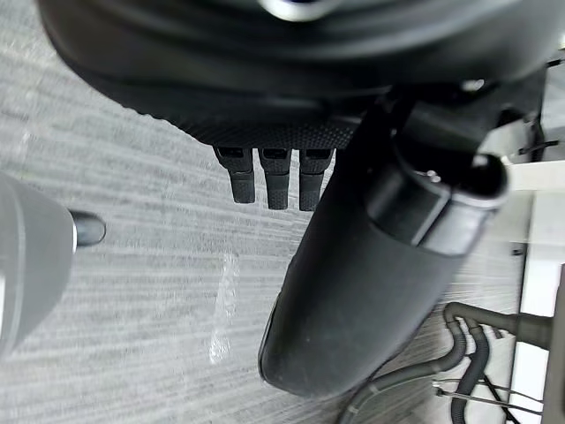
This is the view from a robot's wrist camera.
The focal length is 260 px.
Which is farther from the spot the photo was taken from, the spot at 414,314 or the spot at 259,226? The spot at 259,226
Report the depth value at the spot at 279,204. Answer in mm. Approx. 185 millimetres
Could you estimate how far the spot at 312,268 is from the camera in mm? Approx. 49 millimetres
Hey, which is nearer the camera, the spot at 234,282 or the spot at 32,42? The spot at 32,42
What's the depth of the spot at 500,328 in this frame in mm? Approx. 744 millimetres
